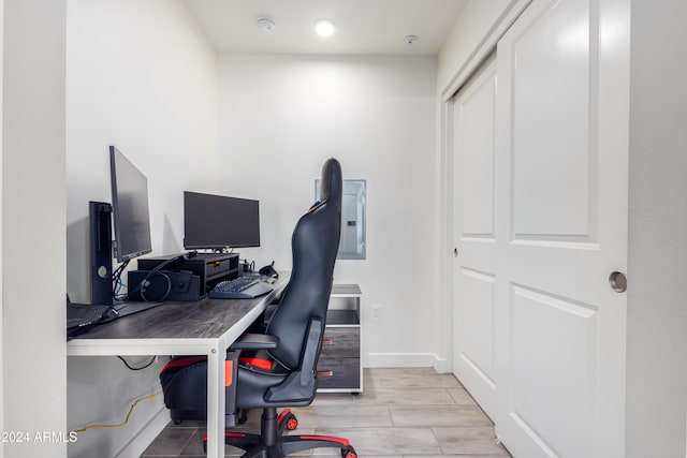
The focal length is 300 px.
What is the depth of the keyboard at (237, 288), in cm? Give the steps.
Edge pixels: (211, 290), (274, 287)
Physical span ~ 29.2 cm
Span in the image = sqrt((274 - 211)**2 + (290 - 287)**2) = 63 px
Depth = focal length * physical span / span in the image = 300 * 29.2 / 63 = 139.0 cm
